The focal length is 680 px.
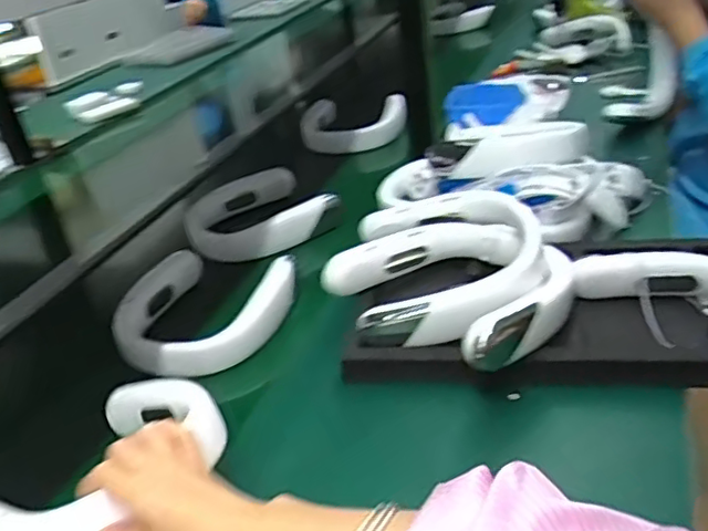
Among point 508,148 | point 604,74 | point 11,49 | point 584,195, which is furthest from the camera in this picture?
point 11,49

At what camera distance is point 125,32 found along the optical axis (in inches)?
89.13

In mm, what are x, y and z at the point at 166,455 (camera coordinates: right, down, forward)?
(-126, 127, 456)

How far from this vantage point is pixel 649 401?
598mm

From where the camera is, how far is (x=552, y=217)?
863mm

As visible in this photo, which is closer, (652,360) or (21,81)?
(652,360)

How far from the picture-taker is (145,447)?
0.459 metres

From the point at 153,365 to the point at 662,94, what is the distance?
990 millimetres

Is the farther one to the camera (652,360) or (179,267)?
(179,267)

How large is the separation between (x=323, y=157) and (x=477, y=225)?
0.633 metres

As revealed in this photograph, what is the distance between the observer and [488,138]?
104.0 cm

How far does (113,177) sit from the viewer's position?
2208mm

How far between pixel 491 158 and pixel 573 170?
0.211 m

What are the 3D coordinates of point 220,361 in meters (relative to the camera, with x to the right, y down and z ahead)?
(-0.148, 0.106, 0.753)

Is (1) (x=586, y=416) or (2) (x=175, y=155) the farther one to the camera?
(2) (x=175, y=155)

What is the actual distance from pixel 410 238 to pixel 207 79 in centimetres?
174.3

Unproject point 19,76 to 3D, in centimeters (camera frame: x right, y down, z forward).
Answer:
(-100.9, -56.9, 205.1)

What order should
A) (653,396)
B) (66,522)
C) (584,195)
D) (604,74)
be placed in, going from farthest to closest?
1. (604,74)
2. (584,195)
3. (653,396)
4. (66,522)

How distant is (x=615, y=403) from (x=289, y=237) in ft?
1.653

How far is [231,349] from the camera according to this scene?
29.92 inches

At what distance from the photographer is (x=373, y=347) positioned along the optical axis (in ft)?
2.231

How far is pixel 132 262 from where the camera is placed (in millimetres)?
1711

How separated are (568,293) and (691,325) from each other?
117 mm
